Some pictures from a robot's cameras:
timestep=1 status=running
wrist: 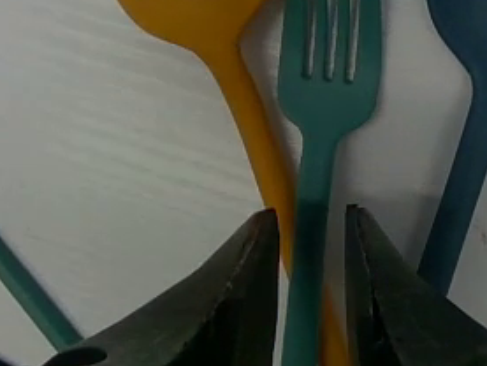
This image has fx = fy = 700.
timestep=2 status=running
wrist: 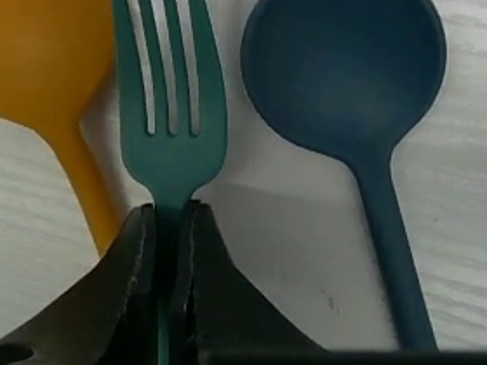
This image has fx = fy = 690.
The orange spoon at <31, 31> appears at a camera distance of 15 cm.
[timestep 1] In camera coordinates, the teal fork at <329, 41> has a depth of 15 cm.
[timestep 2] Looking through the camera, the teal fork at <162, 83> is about 14 cm away.
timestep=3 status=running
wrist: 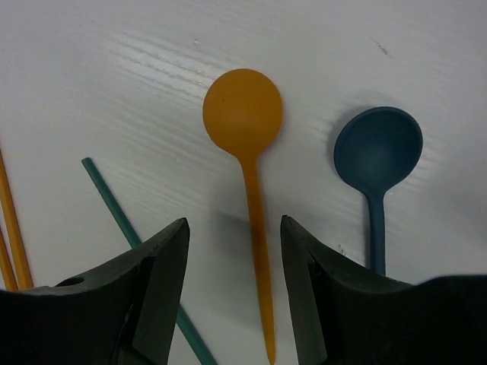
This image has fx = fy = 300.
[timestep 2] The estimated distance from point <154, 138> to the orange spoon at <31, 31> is 4 cm.
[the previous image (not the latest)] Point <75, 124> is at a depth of 15 cm.
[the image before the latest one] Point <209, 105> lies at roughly 14 cm from the camera.
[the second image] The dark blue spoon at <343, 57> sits 14 cm from the camera.
